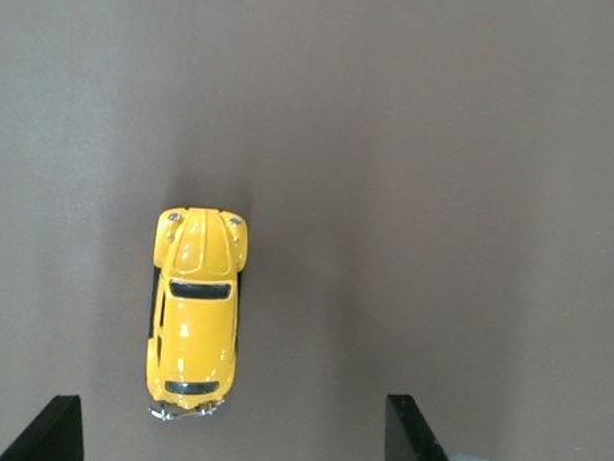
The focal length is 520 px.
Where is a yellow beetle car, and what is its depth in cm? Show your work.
Position in the image: (200, 242)
Endpoints: (152, 311), (237, 319)
Span in the image = √((237 − 152)² + (319 − 311)²) = 85 px
Physical span ≈ 4.2 cm
Distance from the camera = focal length × physical span / span in the image = 520 × 4.2 / 85 = 25.7 cm
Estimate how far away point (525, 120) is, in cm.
31.0
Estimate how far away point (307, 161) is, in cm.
28.5
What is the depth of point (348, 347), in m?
0.298
